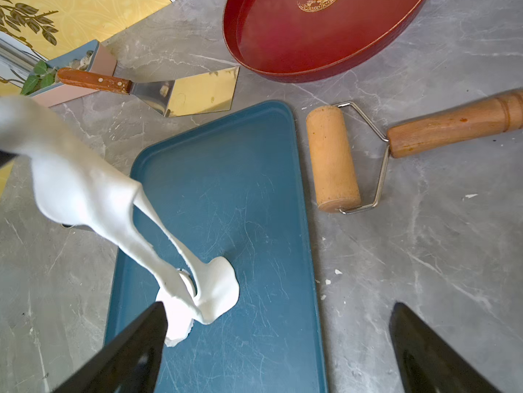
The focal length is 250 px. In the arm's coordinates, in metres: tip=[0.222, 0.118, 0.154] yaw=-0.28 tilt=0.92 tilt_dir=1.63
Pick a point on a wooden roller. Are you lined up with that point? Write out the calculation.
Wooden roller: at (515, 110)
Where the gripper would land if lowered straight down: (341, 297)
Gap right in the picture ≈ 0.149 m
Gap up in the picture ≈ 0.127 m
Picture right, in the arm's axes = (cos(yaw), sin(yaw)) = (cos(-0.28), sin(-0.28)) = (0.961, -0.276)
Picture up, in the arm's axes = (-sin(yaw), cos(yaw)) = (0.276, 0.961)
Move = gap right × picture right + gap up × picture up = 0.149 × (0.961, -0.276) + 0.127 × (0.276, 0.961) = (0.178, 0.081) m
New position = tip + move = (0.222, 0.118) + (0.178, 0.081) = (0.400, 0.199) m
Distance to move = √(0.178² + 0.081²) = 0.196 m
Lined up (within 0.02 m)? 0.196 ≥ 0.02, so no
